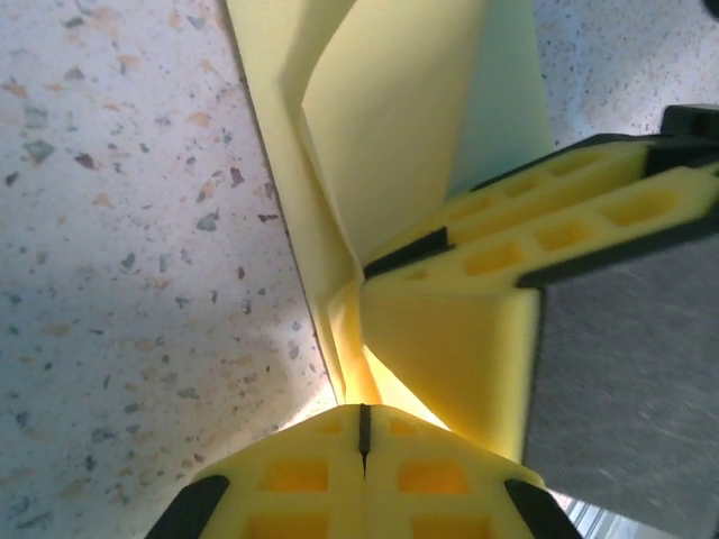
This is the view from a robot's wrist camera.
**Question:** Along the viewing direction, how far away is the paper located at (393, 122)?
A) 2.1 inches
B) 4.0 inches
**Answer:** B

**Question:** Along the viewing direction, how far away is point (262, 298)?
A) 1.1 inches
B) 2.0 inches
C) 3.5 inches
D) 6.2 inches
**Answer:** C

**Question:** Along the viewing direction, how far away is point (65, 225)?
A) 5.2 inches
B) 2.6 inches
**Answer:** B

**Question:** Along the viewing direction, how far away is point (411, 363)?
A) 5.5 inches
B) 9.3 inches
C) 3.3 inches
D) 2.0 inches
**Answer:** C

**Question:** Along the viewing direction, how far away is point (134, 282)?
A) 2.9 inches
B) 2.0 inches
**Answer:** A

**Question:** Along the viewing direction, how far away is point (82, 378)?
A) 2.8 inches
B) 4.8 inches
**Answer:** A

